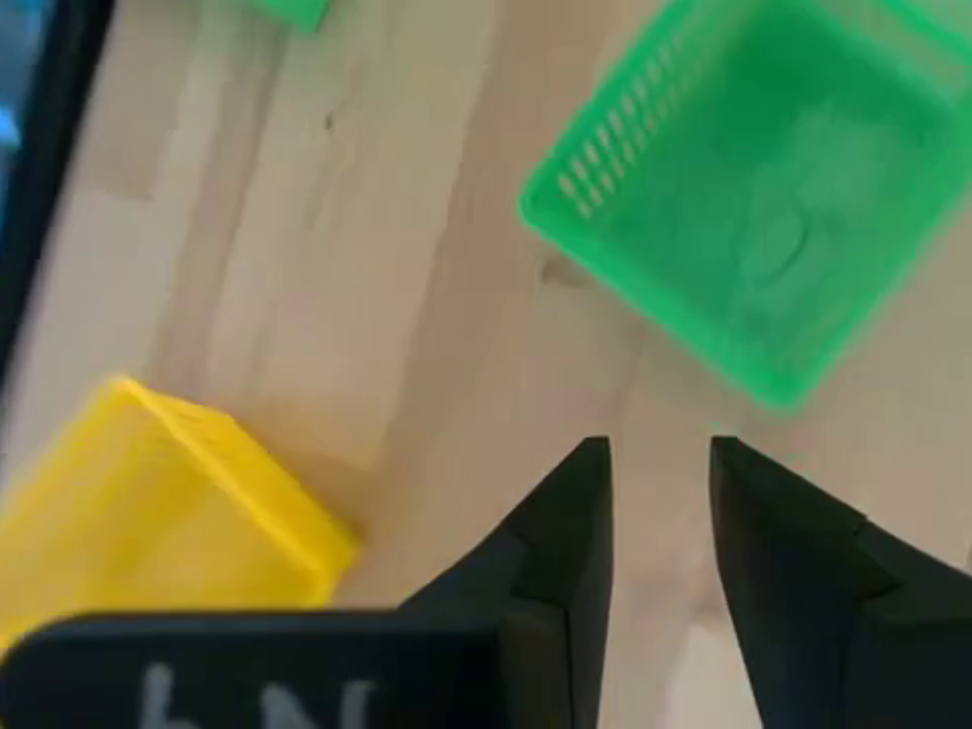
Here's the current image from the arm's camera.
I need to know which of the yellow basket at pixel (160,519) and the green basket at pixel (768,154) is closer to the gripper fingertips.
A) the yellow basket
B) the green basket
B
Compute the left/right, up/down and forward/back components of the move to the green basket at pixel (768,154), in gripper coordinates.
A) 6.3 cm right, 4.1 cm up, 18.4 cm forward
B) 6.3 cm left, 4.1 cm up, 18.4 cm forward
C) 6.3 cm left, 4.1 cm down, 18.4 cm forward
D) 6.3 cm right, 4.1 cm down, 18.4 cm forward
A
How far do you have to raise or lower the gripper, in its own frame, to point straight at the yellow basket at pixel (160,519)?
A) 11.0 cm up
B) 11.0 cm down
B
